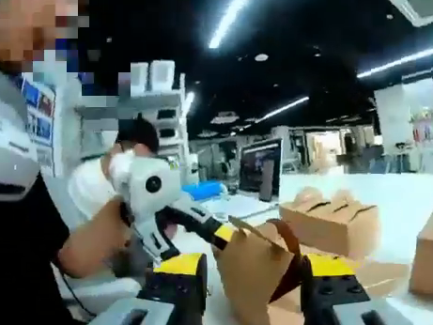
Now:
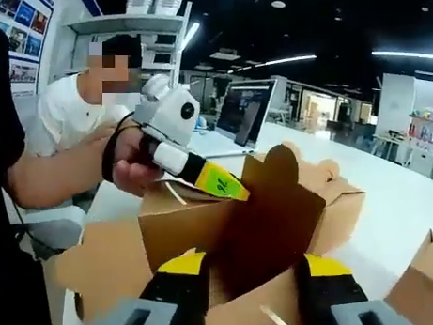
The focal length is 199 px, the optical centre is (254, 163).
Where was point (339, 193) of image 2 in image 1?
[354, 213]
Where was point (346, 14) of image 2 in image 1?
[323, 48]
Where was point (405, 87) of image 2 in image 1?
[397, 97]
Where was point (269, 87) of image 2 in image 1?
[278, 144]
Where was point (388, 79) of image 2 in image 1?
[379, 95]
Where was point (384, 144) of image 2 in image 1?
[395, 158]
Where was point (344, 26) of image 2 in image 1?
[325, 60]
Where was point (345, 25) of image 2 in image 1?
[325, 59]
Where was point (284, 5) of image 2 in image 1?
[266, 56]
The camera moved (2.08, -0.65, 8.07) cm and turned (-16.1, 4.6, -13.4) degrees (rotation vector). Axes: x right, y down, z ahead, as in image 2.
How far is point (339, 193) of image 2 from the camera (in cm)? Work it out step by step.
In image 1: (354, 213)
Lens distortion: too large to triangulate
Depth ≈ 22.5 cm
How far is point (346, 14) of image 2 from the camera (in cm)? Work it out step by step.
In image 1: (323, 48)
Lens distortion: too large to triangulate
Depth ≈ 217.8 cm
